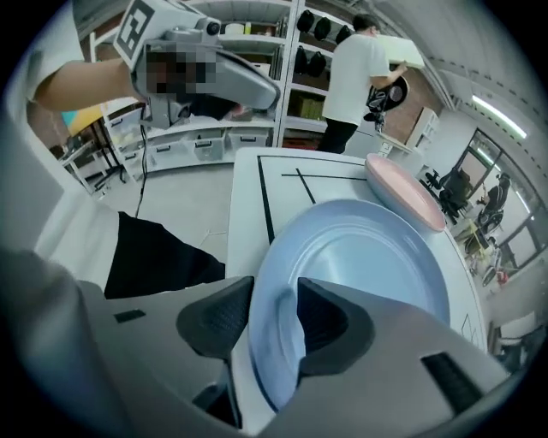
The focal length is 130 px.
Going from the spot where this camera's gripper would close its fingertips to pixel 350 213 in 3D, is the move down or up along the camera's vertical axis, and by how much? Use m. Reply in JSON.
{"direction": "up", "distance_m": 0.054}

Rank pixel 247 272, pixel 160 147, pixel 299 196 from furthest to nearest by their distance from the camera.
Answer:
pixel 160 147 > pixel 299 196 > pixel 247 272

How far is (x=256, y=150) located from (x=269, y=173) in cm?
10.7

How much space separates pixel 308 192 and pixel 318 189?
0.024 m

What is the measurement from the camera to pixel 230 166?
5.427 feet

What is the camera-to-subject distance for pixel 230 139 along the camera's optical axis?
55.53 inches

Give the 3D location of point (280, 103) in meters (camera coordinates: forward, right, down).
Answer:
(1.082, 0.058, -1.131)

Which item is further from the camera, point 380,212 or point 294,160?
point 294,160

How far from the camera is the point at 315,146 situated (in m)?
1.741

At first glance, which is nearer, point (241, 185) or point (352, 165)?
point (241, 185)

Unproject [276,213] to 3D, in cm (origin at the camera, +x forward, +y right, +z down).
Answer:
(18.0, 0.2, -0.1)

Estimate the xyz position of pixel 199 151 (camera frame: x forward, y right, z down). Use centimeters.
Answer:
(122.7, -81.7, -68.3)

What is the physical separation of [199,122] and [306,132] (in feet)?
5.005

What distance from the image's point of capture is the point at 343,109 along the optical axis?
722mm

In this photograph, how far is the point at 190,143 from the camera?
1119 mm

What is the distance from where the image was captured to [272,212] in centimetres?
18.0

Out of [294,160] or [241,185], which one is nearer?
[241,185]

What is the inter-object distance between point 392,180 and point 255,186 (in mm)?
381

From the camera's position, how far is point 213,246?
1.054 metres

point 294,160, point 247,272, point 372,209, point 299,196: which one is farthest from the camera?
point 294,160

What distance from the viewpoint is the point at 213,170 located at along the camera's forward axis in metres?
1.559

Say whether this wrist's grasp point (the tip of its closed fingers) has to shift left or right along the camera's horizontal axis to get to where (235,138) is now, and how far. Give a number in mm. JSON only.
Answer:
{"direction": "left", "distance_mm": 419}

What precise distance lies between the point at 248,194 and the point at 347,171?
0.251 meters

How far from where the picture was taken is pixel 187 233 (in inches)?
41.74

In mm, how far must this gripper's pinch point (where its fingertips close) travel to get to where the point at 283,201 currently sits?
118

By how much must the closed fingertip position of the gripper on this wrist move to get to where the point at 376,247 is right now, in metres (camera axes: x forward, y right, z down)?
(0.035, 0.139, -0.009)

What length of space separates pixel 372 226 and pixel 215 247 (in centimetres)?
114.2
